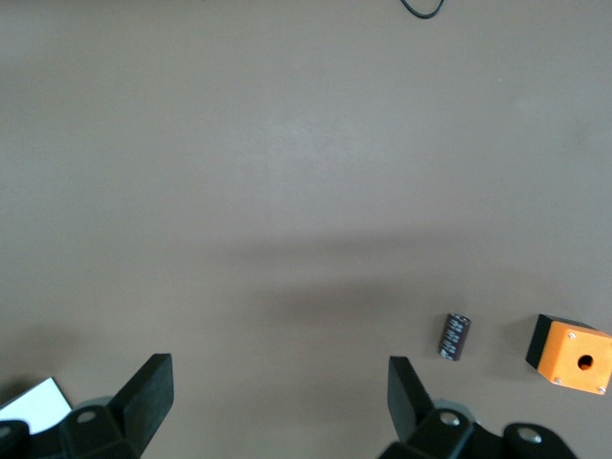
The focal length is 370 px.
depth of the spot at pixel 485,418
Roughly 22.1in from the viewpoint.
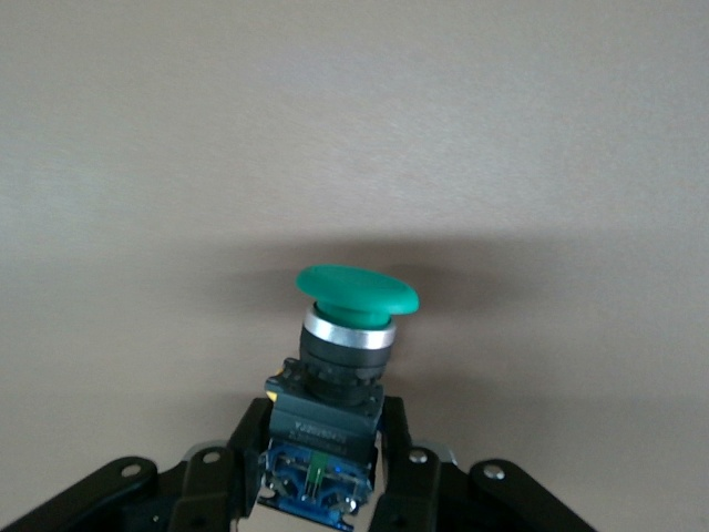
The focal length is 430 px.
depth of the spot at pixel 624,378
Roughly 6.2in from the viewpoint.
